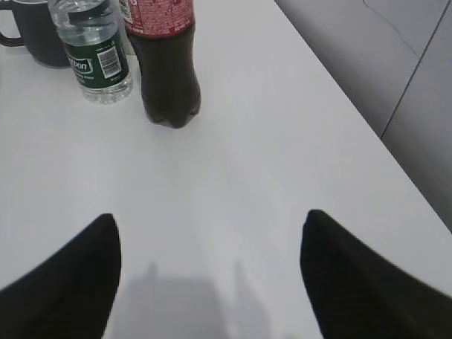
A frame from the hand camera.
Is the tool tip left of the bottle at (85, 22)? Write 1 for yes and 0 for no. 0
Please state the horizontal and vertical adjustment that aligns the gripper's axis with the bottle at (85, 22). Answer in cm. 9.6 cm to the left, then 5.5 cm up.
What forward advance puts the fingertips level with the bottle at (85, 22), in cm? Approx. 21.5 cm.
